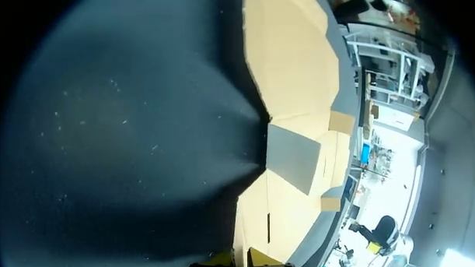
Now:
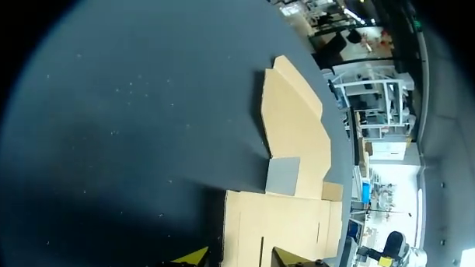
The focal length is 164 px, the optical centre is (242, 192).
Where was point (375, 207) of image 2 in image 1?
[371, 168]
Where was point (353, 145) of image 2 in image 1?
[359, 104]
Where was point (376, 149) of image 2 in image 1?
[382, 113]
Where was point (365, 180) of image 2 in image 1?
[366, 141]
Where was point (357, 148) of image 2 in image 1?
[363, 109]
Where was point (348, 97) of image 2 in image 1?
[360, 56]
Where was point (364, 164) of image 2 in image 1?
[368, 127]
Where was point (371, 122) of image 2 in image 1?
[380, 85]
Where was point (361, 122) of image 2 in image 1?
[371, 83]
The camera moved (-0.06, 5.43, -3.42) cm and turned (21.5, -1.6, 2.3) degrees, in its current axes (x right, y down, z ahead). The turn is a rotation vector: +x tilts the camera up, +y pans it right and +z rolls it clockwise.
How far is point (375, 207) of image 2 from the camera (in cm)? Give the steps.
Match in image 1: (371, 168)
Lens distortion: too large to triangulate
Depth by eye ≈ 340.1 cm
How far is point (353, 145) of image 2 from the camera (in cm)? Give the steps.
Match in image 1: (359, 104)
Lens distortion: too large to triangulate
Depth by eye ≈ 120.7 cm
